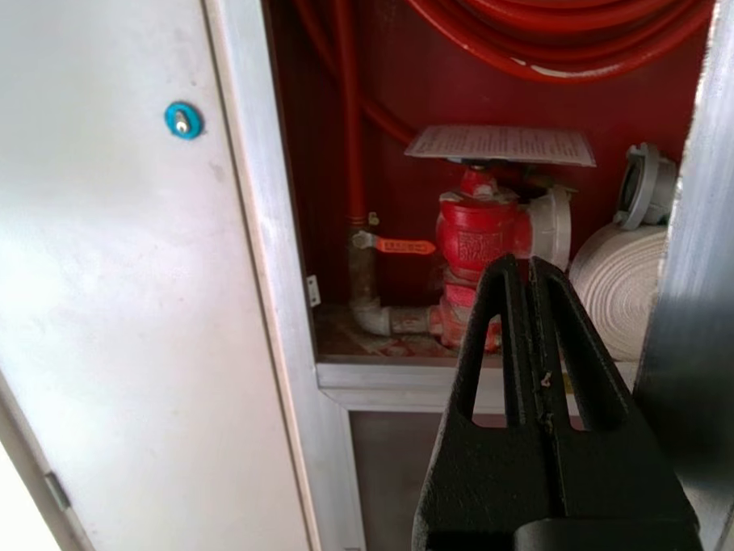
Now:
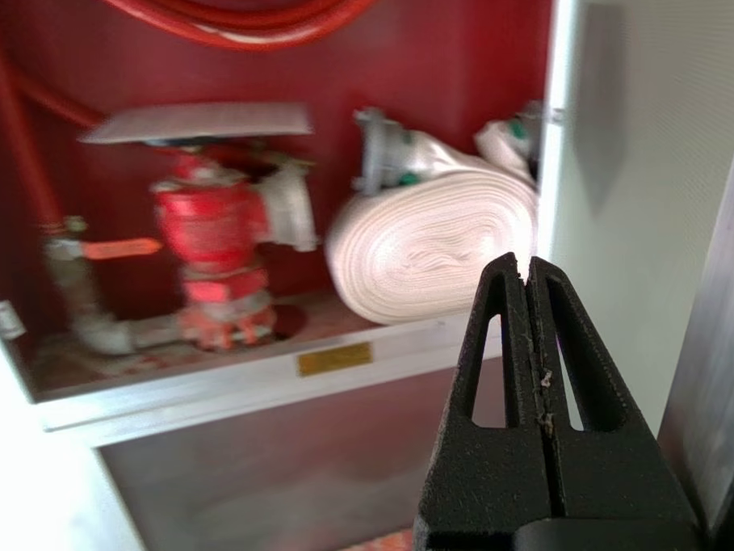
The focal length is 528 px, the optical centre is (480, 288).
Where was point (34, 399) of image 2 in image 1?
[315, 359]
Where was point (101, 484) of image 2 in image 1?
[346, 441]
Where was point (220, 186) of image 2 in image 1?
[496, 203]
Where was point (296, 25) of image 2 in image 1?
[599, 61]
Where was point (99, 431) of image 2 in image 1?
[354, 398]
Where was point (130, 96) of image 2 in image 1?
[433, 114]
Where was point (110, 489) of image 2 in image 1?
[349, 447]
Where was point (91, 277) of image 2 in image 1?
[372, 265]
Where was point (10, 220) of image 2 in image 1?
[328, 210]
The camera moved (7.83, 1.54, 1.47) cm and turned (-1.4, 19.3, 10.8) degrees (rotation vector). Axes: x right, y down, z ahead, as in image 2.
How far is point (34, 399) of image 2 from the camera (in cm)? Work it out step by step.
Match in image 1: (315, 359)
Lens distortion: too large to triangulate
Depth by eye ≈ 55.7 cm
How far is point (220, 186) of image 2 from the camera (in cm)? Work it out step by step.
Match in image 1: (496, 203)
Lens distortion: small
With the camera's turn undone = (496, 203) rotated by (1.4, -19.3, -10.8) degrees = (295, 201)
Parallax in x = 295 − 220 = 75 px
Pixels from centre = 295 − 480 = -185 px
Depth = (focal length × move right − pixels from centre × move ahead) ÷ parallax = (528 × 7.83 − (-185) × 1.47) ÷ 75 = (4134.24 − (-271.95)) ÷ 75 = 4406.19 ÷ 75 = 58.7 cm
